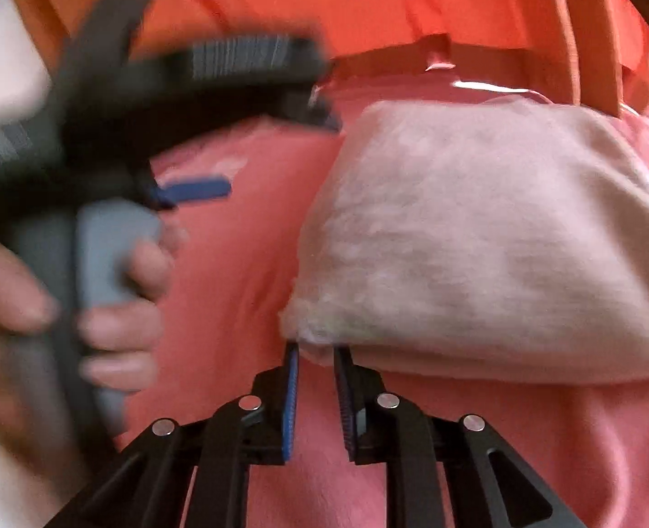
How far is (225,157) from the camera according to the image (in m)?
0.362

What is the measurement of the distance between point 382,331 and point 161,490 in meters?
0.082

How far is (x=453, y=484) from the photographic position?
0.050 m

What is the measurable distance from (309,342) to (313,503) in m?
0.069

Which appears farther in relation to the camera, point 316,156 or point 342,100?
point 342,100

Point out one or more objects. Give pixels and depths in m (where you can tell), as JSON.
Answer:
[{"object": "pink bedspread", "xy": [238, 264], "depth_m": 0.193}, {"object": "white knit garment", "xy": [484, 237]}]

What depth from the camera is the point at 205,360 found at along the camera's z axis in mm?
147

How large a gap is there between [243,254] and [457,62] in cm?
43.3

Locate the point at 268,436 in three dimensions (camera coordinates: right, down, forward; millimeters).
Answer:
(-14, 45, 63)

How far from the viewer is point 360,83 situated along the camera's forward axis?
0.392 m

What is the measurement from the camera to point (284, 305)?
156 mm

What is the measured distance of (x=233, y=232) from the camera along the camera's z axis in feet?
0.728

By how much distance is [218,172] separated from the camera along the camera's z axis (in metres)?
0.332

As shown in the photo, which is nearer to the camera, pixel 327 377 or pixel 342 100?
pixel 327 377

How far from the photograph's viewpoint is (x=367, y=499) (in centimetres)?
7.8

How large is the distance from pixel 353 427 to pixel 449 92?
38.8cm

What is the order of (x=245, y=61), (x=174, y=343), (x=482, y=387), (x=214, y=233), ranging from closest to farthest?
1. (x=245, y=61)
2. (x=482, y=387)
3. (x=174, y=343)
4. (x=214, y=233)

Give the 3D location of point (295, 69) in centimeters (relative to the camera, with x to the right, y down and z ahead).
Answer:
(-0.9, -6.4, 7.7)
